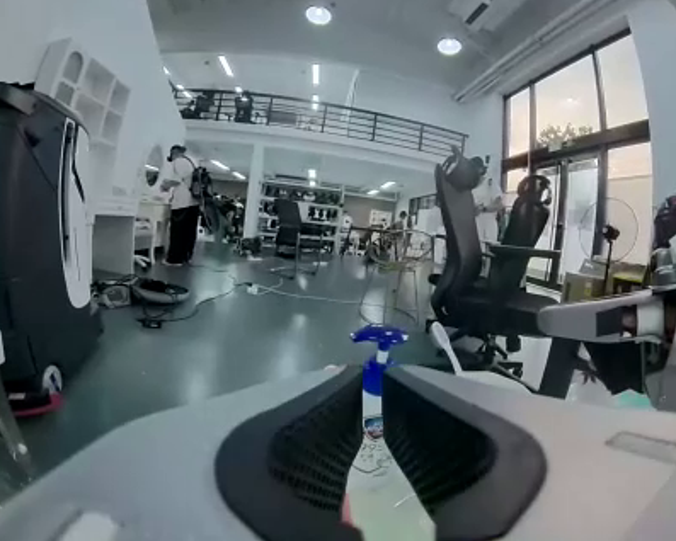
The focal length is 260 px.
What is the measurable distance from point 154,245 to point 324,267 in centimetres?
244.3

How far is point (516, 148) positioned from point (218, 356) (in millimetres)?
6247

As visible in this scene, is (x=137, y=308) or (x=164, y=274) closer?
(x=137, y=308)

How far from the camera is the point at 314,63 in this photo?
498.9 centimetres

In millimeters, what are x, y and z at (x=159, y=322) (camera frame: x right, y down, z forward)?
(-1104, 337, 1454)

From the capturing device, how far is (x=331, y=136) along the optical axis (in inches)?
208.16

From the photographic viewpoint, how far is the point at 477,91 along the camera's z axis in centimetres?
486.2

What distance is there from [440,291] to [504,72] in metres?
6.05

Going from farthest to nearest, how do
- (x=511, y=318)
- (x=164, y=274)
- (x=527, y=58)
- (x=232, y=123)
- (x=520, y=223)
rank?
(x=232, y=123) > (x=527, y=58) > (x=164, y=274) > (x=520, y=223) > (x=511, y=318)

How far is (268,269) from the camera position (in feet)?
11.45

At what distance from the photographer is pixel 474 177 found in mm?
1150

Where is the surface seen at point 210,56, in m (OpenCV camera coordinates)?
(-3.413, -5.274, 4.973)

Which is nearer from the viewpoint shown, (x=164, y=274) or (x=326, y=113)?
(x=164, y=274)

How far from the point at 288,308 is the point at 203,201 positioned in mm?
1860

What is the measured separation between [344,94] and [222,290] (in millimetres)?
6487

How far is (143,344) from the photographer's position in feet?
3.94

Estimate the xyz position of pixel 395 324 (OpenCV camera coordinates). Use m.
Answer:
(0.444, 0.424, 1.965)

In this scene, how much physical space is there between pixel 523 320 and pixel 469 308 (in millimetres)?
216

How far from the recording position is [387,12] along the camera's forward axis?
392.9cm

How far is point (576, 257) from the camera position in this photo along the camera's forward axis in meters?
3.11

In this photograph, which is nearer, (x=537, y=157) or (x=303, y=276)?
(x=303, y=276)

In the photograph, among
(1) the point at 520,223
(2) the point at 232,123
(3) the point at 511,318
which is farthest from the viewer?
(2) the point at 232,123

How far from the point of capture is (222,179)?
21.264ft
